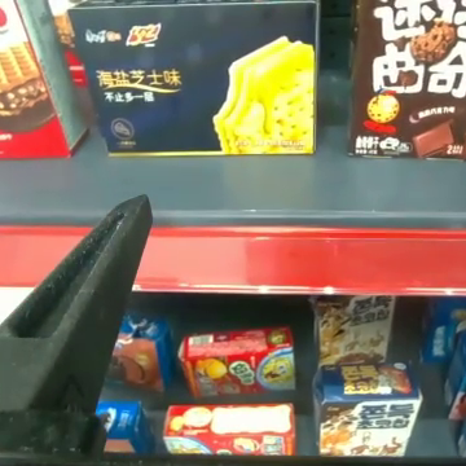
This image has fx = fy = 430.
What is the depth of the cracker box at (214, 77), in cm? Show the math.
Physical size ≈ 16.1 cm
Opposite edges: (88, 77), (317, 77)
Size in the image = 317 - 88 = 229 px
Distance from the camera = focal length * physical size / size in the image = 430 * 16.1 / 229 = 30.2 cm
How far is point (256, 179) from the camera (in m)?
0.304
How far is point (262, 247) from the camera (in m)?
0.263
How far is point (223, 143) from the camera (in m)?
0.324
